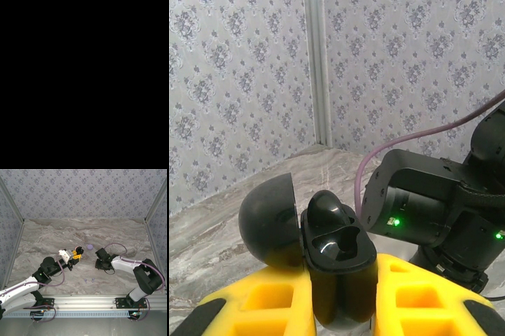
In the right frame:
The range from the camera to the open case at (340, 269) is 2.8 in.
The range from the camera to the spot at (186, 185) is 24.3 in.
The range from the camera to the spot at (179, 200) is 24.0 in.
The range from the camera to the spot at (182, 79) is 22.0 in.
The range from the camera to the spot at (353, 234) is 3.4 in.
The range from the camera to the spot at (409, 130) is 30.2 in.
